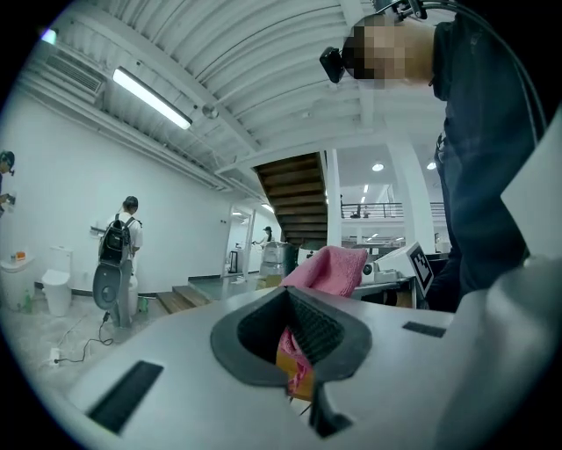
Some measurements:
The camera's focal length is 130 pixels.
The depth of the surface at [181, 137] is 176 cm.
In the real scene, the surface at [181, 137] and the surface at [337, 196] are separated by 277 cm, point to point.
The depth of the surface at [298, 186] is 267 cm.
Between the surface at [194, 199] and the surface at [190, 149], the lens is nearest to the surface at [190, 149].
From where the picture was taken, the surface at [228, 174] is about 272 cm away.
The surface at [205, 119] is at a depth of 148 cm.
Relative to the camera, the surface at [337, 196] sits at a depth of 160 cm.
